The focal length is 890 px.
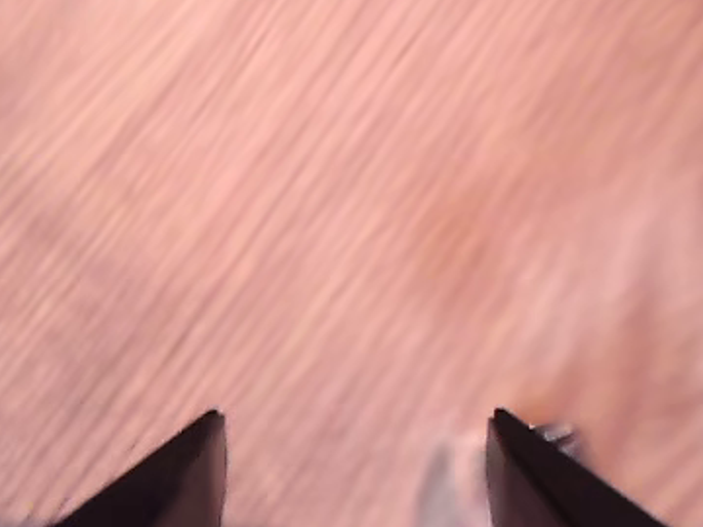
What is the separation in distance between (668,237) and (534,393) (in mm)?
42

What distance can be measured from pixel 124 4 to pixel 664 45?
0.103m

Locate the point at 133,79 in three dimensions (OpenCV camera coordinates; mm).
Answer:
(-37, -31, 149)

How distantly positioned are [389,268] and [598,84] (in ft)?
0.180

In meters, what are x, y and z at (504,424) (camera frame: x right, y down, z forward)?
(0.022, 0.023, 0.126)

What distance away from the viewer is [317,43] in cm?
15.7

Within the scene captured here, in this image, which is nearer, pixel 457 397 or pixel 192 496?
pixel 192 496

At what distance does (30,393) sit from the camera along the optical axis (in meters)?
0.145

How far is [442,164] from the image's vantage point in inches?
6.44

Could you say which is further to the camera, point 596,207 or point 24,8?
point 596,207

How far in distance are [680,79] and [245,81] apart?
8.7 cm

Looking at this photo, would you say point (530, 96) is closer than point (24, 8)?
No

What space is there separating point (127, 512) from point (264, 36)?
3.48 inches

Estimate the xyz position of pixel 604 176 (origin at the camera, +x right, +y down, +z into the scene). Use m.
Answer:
(0.049, -0.017, 0.172)

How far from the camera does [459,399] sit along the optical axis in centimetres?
16.5

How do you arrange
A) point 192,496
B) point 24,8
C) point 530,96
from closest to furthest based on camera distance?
point 192,496 < point 24,8 < point 530,96

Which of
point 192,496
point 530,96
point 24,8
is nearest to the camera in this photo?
point 192,496

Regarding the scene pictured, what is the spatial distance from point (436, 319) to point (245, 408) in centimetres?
3.8

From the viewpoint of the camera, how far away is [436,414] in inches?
6.46

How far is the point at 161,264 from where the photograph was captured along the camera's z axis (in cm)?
15.1

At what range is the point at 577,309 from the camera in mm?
171

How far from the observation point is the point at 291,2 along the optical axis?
0.511ft

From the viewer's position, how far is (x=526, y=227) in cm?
16.8
